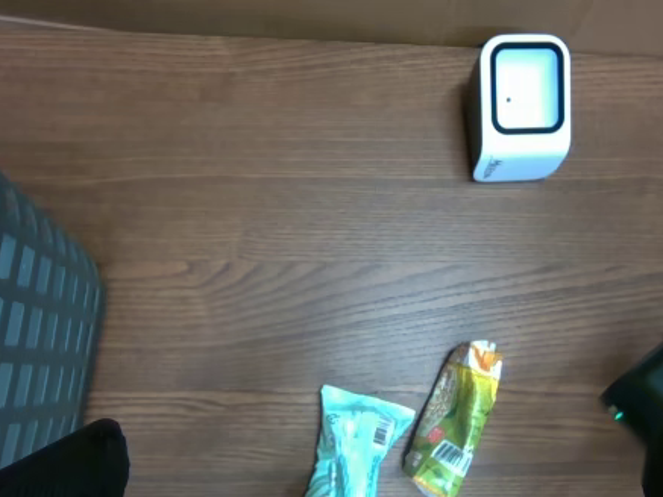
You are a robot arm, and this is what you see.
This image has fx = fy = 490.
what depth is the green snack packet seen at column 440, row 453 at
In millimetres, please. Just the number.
406
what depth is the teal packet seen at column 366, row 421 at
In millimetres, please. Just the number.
432
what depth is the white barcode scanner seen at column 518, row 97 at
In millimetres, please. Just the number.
466
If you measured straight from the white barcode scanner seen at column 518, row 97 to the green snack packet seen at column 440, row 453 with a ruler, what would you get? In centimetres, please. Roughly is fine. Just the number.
33
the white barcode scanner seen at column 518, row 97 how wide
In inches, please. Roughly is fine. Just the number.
4
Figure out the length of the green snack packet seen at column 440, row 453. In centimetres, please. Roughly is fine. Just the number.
14
